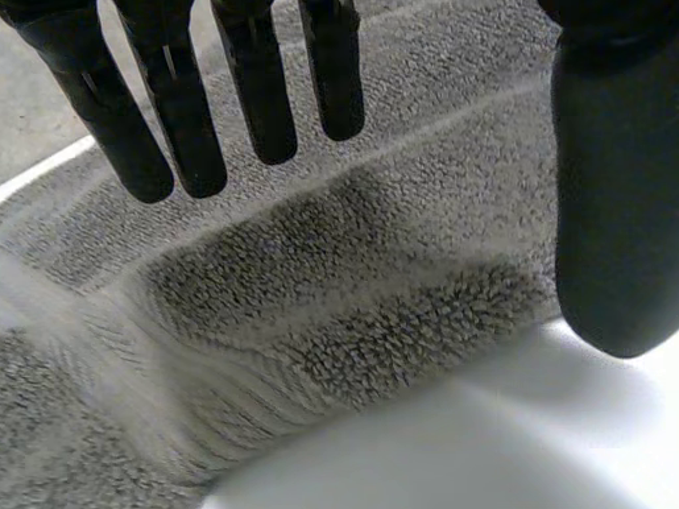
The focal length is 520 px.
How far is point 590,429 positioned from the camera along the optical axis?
15.1 cm

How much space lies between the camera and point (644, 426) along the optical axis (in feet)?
0.486

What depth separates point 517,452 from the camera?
15.2 centimetres

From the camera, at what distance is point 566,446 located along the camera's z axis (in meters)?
0.150

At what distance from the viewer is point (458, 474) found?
6.03 inches

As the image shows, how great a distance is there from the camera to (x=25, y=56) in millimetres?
546

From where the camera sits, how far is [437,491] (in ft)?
0.498

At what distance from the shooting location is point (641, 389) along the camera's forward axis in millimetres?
154

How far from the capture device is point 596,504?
14.1cm
